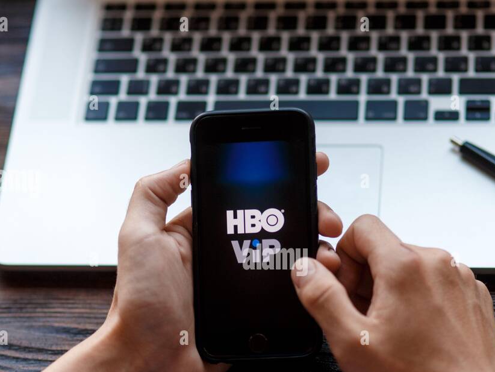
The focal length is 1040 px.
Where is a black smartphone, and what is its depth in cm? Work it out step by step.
Location: (252, 231)
Endpoints: (252, 359), (254, 111)
Span in the image = √((254 - 252)² + (359 - 111)²) = 248 px
Actual span ≈ 14.0 cm
Distance = focal length × actual span / span in the image = 1040 × 14.0 / 248 = 58.7 cm
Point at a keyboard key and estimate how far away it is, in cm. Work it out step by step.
Location: (303, 104)
Endpoints: (217, 104), (358, 109)
Span in the image = √((358 - 217)² + (109 - 104)²) = 141 px
Actual span ≈ 9.0 cm
Distance = focal length × actual span / span in the image = 1040 × 9.0 / 141 = 66.4 cm
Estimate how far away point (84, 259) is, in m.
0.63
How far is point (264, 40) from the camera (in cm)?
68.5
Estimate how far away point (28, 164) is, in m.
0.66
